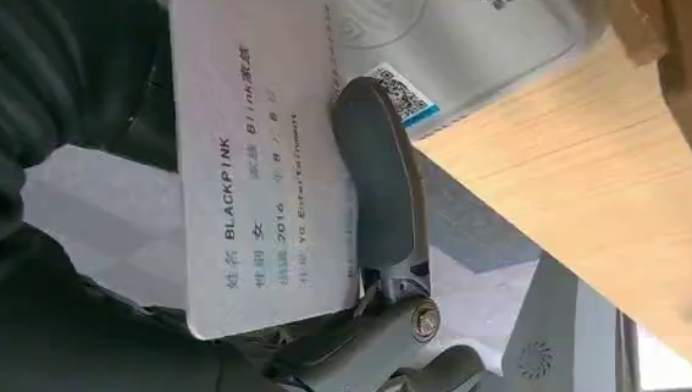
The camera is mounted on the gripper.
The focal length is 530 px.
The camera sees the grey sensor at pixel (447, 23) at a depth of 14 cm.
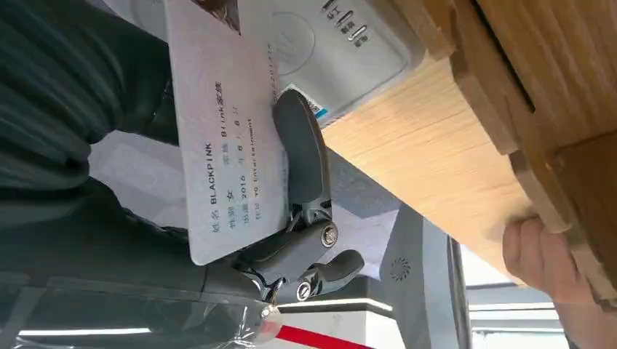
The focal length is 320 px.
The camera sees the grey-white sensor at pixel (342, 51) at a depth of 13 cm.
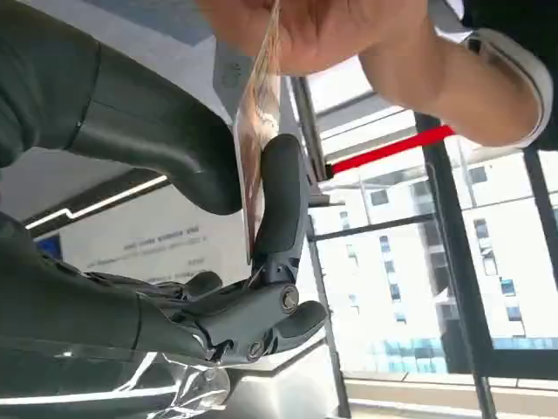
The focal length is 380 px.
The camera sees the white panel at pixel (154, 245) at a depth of 377 cm.
